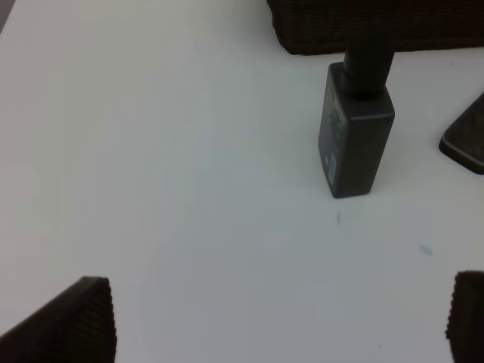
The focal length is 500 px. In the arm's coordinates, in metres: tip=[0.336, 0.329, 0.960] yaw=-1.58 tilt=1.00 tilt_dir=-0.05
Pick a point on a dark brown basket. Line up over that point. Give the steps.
Dark brown basket: pixel (432, 8)
Going straight down, the gripper lands: below the image
Offset right in the image ≈ 0.164 m
Offset up in the image ≈ 0.340 m
Image right, in the arm's axes = (cos(yaw), sin(yaw)) = (cos(-1.58), sin(-1.58)) = (-0.009, -1.000)
Image up, in the arm's axes = (-sin(yaw), cos(yaw)) = (1.000, -0.009)
Move = offset right * image right + offset up * image up = 0.164 * (-0.009, -1.000) + 0.340 * (1.000, -0.009) = (0.339, -0.167) m
Target = tip + move = (0.336, 0.329) + (0.339, -0.167) = (0.675, 0.162) m
Length of the move = sqrt(0.339^2 + (-0.167)^2) = 0.378 m
Lined up before moving (within 0.02 m)? 0.378 >= 0.02, so no
